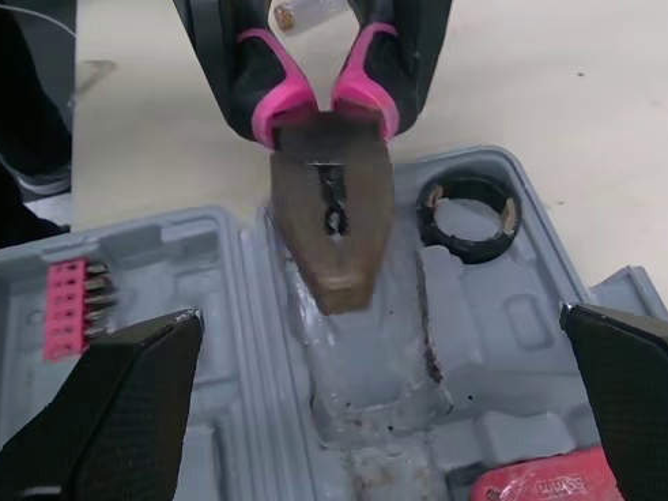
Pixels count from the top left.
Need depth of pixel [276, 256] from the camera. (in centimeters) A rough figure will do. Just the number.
24
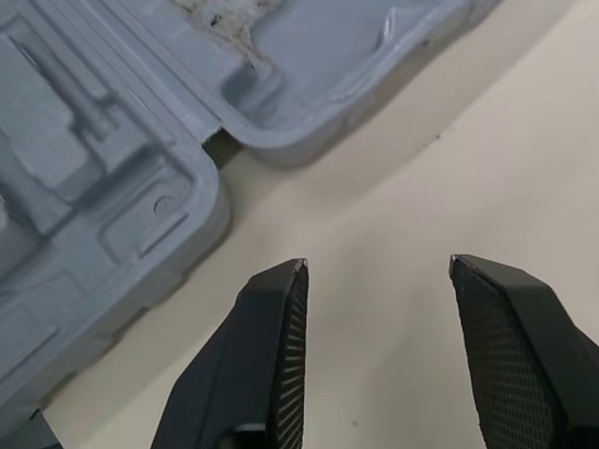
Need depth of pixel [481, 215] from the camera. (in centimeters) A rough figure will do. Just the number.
14
